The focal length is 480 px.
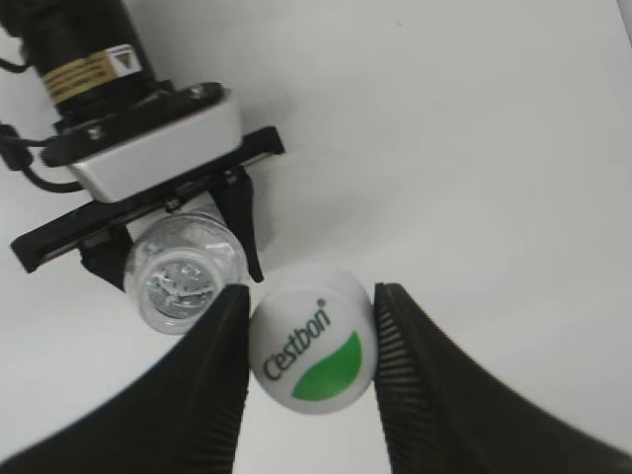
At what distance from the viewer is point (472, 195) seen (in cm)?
37.5

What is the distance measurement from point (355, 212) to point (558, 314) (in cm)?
18.3

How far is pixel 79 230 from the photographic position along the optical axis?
27.0cm

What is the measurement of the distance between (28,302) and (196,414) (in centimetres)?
31.6

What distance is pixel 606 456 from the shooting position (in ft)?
0.186

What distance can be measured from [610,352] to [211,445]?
408 millimetres

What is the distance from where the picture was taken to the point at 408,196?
36.7 centimetres

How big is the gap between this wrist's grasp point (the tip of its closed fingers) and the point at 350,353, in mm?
20

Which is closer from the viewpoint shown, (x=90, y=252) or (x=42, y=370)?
(x=90, y=252)

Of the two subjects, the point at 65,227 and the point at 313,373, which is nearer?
the point at 313,373

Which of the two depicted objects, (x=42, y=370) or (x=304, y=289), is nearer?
(x=304, y=289)

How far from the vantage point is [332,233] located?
14.17 inches

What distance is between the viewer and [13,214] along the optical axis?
32.6 cm

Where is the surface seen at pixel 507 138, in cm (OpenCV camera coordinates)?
(14.6, -6.2, 37.8)

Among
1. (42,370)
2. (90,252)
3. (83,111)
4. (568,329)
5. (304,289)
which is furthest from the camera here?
(568,329)

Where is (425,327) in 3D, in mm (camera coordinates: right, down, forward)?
(21, 21, 94)

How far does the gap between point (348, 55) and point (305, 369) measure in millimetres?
296

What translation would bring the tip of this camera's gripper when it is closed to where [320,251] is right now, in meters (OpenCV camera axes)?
(0.003, -0.001, 0.238)

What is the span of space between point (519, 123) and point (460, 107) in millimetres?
50

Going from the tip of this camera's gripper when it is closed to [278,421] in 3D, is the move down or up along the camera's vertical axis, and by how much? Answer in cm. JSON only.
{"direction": "down", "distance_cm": 12.3}

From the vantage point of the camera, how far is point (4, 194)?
12.80 inches

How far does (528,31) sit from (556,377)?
272 millimetres

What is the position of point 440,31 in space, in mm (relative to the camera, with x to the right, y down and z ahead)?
(92, -141, 367)

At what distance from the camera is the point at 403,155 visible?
1.201ft

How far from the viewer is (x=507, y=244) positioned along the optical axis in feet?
1.246

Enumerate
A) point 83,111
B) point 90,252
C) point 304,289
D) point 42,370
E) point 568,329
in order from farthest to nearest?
1. point 568,329
2. point 42,370
3. point 90,252
4. point 83,111
5. point 304,289

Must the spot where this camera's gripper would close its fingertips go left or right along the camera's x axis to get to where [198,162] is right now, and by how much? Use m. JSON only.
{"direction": "left", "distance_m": 0.051}
